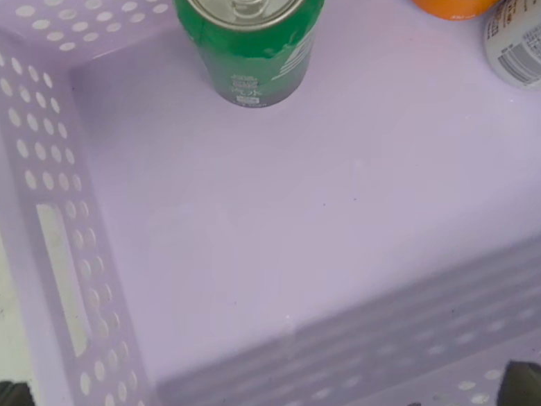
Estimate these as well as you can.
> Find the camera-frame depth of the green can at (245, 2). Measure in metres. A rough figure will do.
0.16
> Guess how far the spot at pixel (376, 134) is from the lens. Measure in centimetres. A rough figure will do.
28
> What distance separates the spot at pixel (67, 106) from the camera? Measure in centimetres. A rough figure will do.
27
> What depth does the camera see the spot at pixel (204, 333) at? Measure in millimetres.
276
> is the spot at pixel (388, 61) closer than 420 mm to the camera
yes
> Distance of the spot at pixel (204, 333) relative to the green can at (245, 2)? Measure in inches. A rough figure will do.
7
